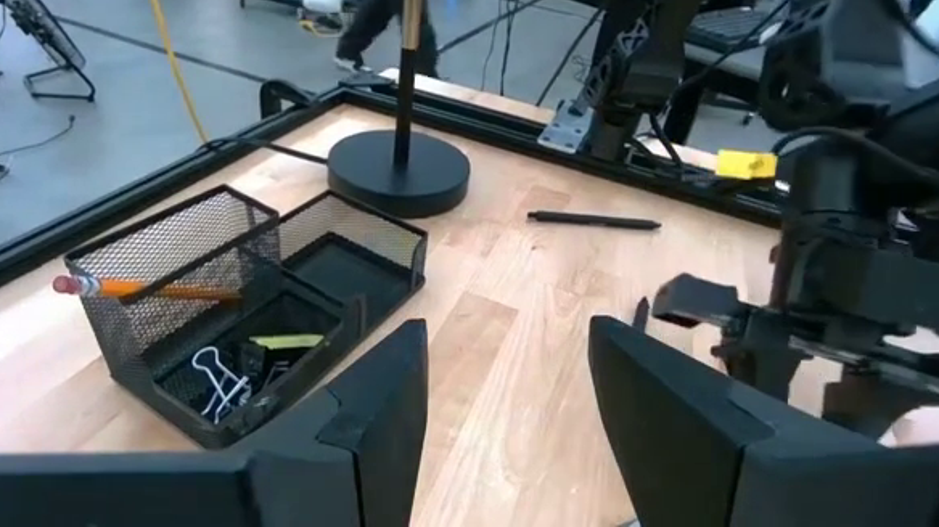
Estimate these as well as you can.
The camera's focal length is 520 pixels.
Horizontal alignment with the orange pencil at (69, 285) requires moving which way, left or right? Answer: Left
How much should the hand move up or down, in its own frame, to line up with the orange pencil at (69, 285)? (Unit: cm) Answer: 3.8 centimetres down
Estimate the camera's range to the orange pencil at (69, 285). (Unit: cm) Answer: 22.3 centimetres
